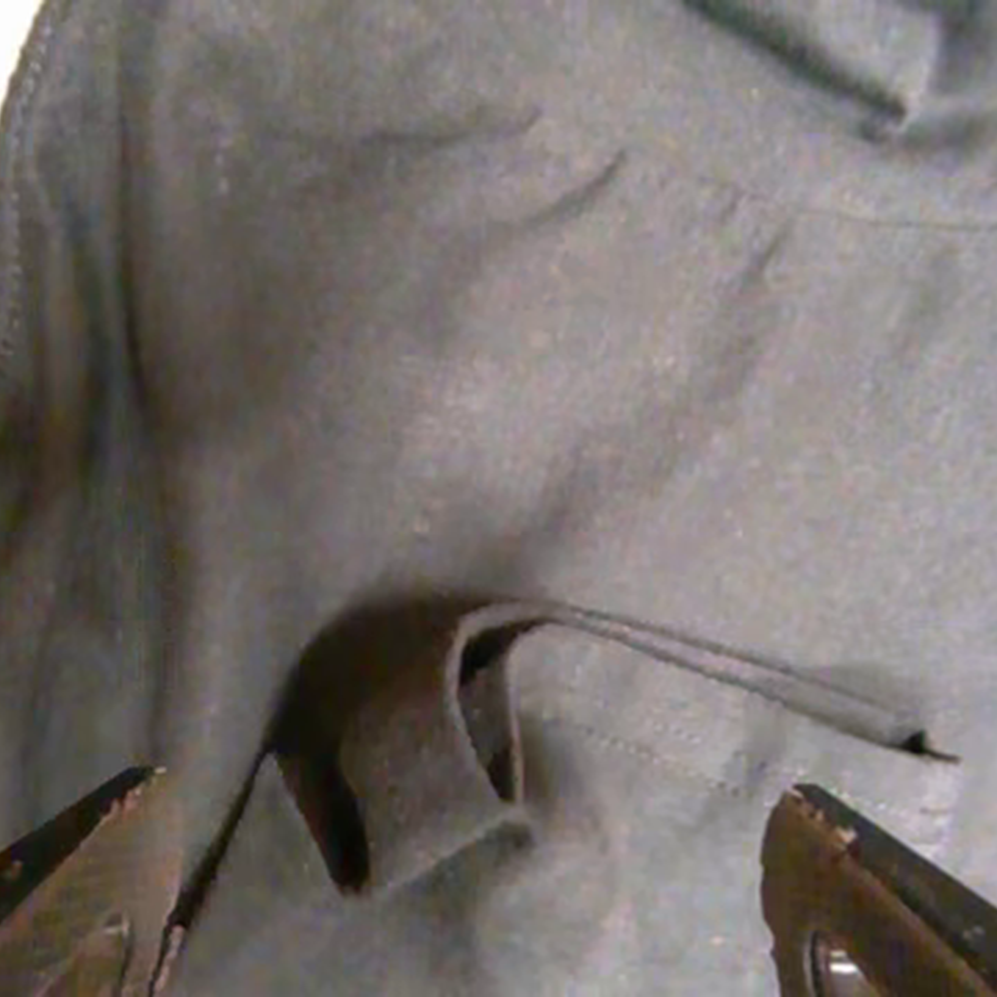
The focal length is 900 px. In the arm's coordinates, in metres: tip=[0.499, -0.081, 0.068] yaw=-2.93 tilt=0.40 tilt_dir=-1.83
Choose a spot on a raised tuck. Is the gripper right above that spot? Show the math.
Raised tuck: pixel (408, 749)
Spot straight below the gripper: (401, 643)
Error right in the image ≈ 0.000 m
Error up in the image ≈ -0.014 m
Image right, in the arm's axes = (cos(yaw), sin(yaw)) = (cos(-2.93), sin(-2.93)) = (-0.978, -0.210)
Image up, in the arm's axes = (-sin(yaw), cos(yaw)) = (0.210, -0.978)
Move = error right · image right + error up · image up = 0.000 · (-0.978, -0.210) + (-0.014) · (0.210, -0.978) = (-0.003, 0.014) m
New position = tip + move = (0.499, -0.081) + (-0.003, 0.014) = (0.496, -0.067) m
Distance to move = √((-0.003)² + 0.014²) = 0.014 m
Lined up (within 0.02 m)? 0.014 < 0.02, so yes
